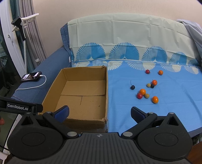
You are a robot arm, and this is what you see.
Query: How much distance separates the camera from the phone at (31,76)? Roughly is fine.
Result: ~18in
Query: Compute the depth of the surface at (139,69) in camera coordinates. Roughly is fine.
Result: ~27in
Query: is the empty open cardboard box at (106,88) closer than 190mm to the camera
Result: No
